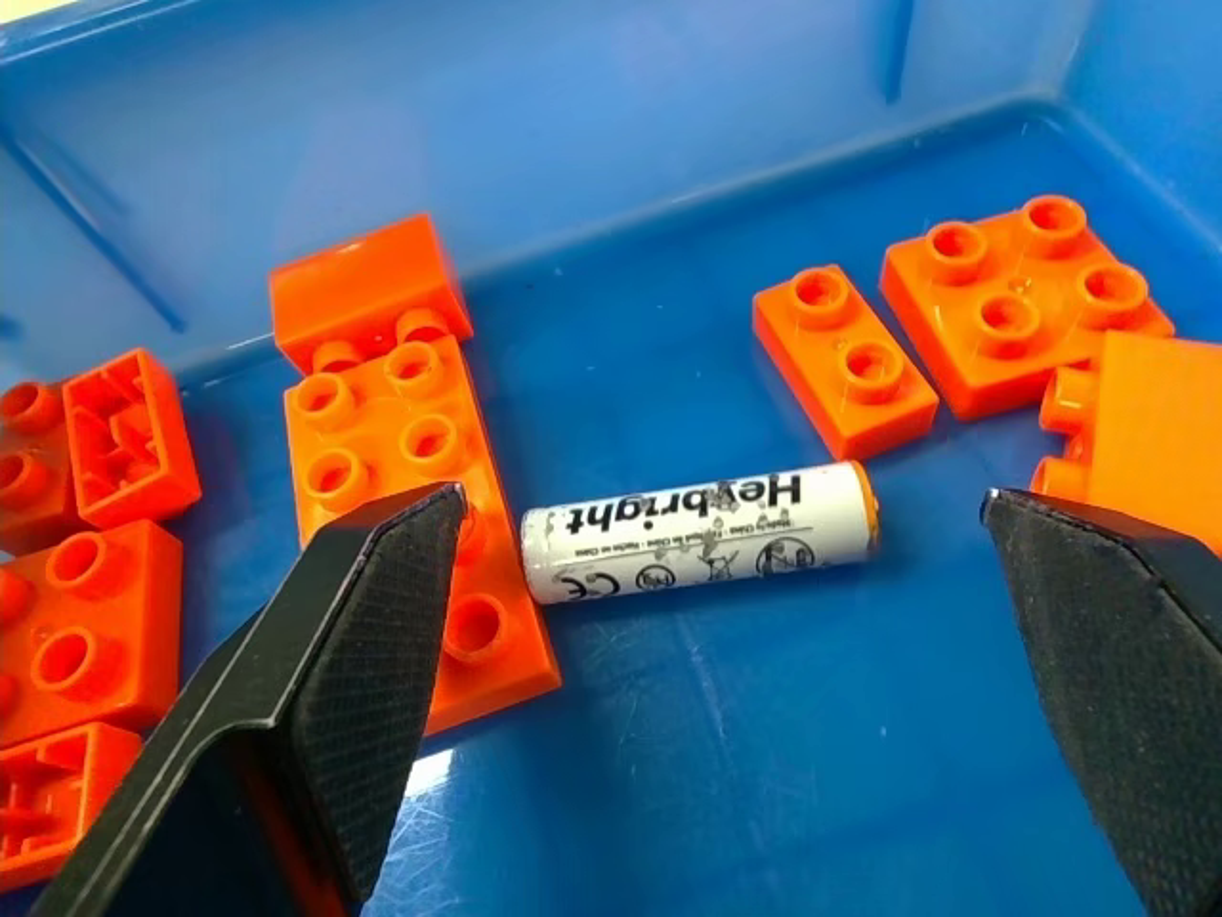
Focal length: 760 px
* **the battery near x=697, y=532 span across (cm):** 1.5
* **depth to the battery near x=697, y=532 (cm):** 11.4
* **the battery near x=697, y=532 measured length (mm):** 53
